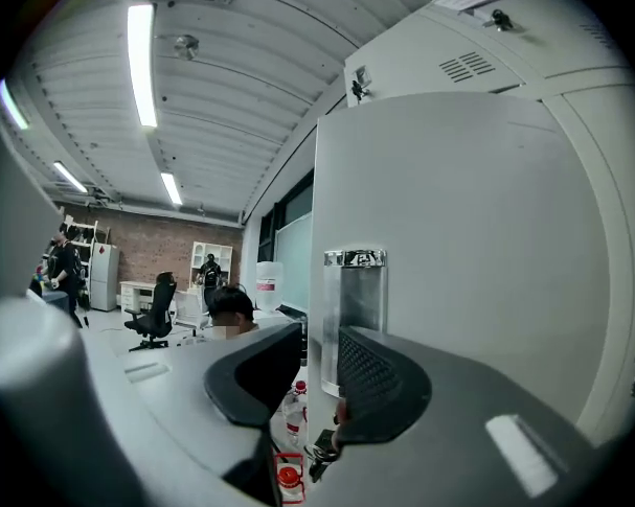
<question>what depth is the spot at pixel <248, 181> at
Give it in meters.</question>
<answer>About 2.73 metres.</answer>
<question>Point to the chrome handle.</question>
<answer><356, 303></answer>
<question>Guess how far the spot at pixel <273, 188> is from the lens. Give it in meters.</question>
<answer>About 2.60 metres.</answer>
